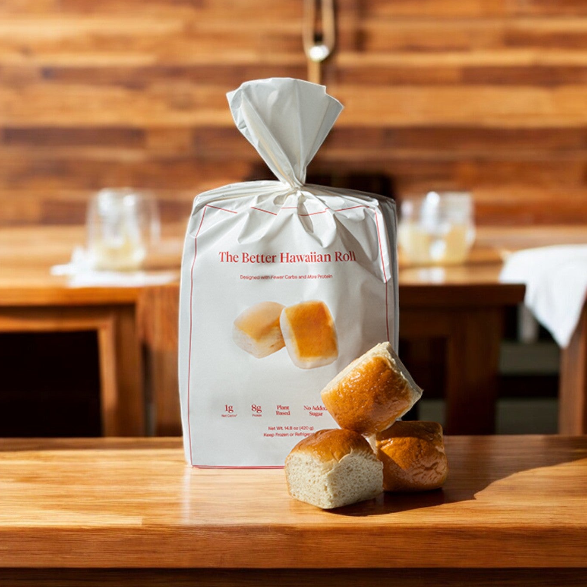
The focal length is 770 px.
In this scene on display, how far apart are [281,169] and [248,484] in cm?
30

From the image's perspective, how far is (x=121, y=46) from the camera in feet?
8.19

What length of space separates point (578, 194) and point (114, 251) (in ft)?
5.73

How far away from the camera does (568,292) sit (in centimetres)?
130

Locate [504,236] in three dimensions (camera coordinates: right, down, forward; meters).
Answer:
(0.69, -0.19, 2.50)

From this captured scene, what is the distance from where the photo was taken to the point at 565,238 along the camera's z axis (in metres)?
2.07

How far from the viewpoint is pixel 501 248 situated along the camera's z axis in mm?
2103

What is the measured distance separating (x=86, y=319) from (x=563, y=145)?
185 centimetres

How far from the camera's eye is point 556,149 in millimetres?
2561

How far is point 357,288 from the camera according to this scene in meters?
0.72

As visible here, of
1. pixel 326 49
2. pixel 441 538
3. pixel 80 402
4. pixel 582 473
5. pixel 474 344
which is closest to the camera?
pixel 441 538

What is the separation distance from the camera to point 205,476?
739 millimetres

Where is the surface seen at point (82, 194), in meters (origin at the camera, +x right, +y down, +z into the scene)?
(-0.71, -0.33, 2.57)

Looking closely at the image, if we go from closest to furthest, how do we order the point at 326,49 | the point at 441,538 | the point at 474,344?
the point at 441,538 → the point at 474,344 → the point at 326,49

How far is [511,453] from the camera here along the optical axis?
80 centimetres

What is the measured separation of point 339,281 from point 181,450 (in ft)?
0.86

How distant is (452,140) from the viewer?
255cm

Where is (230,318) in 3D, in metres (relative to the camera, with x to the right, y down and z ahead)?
(-0.06, 0.02, 0.73)

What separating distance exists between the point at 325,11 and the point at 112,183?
89 centimetres

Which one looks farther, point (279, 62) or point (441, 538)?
point (279, 62)

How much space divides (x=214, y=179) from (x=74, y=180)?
0.47 m

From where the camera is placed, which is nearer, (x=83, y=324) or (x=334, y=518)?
(x=334, y=518)

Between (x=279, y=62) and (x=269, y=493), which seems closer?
(x=269, y=493)
